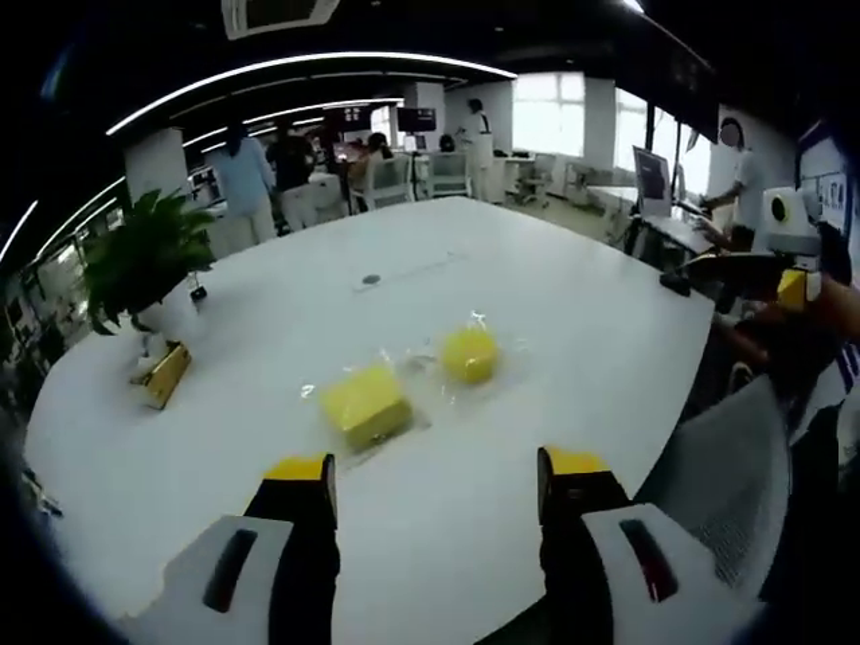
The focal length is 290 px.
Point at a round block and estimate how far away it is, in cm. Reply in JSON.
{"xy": [470, 355], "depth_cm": 35.9}
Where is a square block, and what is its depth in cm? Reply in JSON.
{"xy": [366, 403], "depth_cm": 29.5}
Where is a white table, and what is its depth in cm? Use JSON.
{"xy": [444, 255], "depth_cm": 70.2}
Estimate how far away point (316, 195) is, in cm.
261.6
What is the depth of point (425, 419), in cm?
32.4
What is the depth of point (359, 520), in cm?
22.2
